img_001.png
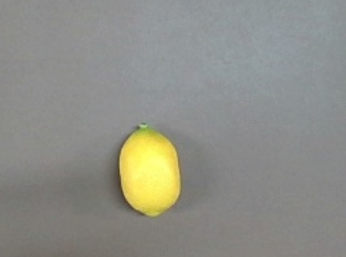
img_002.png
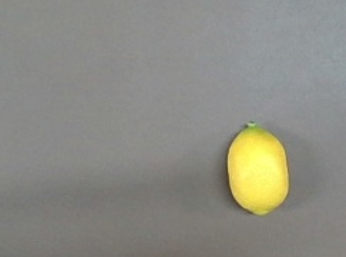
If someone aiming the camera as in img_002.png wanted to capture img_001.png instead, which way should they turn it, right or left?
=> Right.
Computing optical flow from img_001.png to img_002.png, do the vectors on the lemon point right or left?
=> Right.
